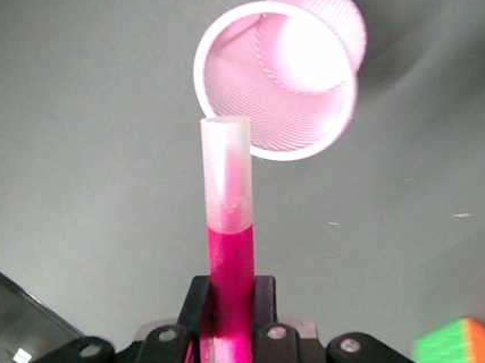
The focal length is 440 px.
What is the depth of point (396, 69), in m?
0.309
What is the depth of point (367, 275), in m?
0.409
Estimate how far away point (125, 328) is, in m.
0.574
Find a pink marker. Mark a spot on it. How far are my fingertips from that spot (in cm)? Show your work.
Where the fingertips would meet: pixel (234, 320), depth ~ 16.4 cm
Pink marker: pixel (230, 252), depth ~ 14.3 cm
Forward = object depth - fingertip depth = 14.3 - 16.4 = -2.1 cm
Right of the fingertips ~ 0.0 cm
Down from the fingertips ~ -3.0 cm
Straight-line distance = sqrt(forward**2 + right**2 + down**2) = sqrt((-2.1)**2 + 0.0**2 + (-3.0)**2) = 3.7 cm
